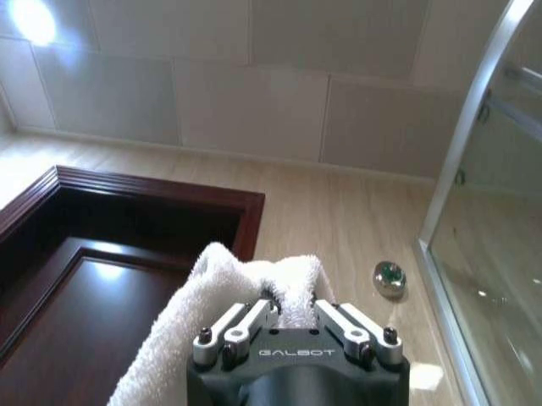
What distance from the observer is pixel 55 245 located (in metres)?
0.963

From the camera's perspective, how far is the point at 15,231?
0.851 m

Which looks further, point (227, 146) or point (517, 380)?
point (227, 146)

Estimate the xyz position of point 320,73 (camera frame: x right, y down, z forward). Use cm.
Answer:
(17.5, -37.0, 101.4)

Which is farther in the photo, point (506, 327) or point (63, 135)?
point (63, 135)

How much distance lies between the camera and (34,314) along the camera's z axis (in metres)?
0.790

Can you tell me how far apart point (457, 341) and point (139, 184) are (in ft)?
3.404

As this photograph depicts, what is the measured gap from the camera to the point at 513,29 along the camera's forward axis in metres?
0.581

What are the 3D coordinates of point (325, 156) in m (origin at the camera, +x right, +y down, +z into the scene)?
(0.219, -0.158, 1.150)

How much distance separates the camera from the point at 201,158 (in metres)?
1.184

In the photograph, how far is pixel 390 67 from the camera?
0.975 meters

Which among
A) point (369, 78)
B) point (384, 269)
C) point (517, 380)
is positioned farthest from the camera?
point (369, 78)

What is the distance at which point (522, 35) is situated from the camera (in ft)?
1.935

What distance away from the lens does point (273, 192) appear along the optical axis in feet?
3.456

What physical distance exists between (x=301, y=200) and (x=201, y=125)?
0.492 meters

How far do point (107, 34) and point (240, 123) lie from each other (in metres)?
0.561

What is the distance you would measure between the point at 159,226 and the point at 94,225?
0.254 m

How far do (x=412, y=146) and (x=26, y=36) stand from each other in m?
1.571

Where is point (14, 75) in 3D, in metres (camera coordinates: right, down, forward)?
(-1.106, -0.419, 1.177)

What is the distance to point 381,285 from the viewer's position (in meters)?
0.767

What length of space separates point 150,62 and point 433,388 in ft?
3.957

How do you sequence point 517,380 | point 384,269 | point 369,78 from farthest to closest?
point 369,78, point 384,269, point 517,380

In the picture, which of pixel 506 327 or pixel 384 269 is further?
pixel 384 269
